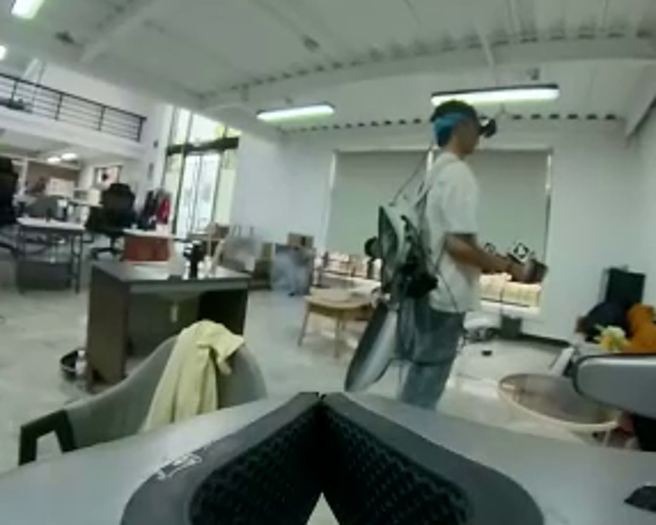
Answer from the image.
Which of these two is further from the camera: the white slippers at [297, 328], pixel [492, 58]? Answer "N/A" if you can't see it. N/A
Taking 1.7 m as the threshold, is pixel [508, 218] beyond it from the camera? yes
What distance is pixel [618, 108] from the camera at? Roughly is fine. 3.1 m
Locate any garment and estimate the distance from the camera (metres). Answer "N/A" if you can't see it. [191, 377], 0.7 m
